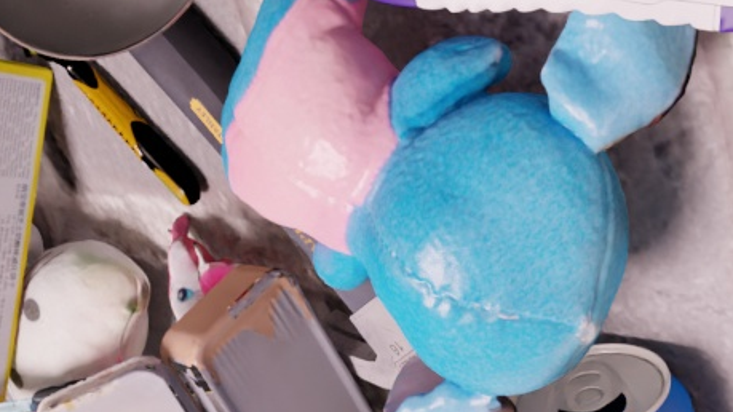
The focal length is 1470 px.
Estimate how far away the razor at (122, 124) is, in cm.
80.1
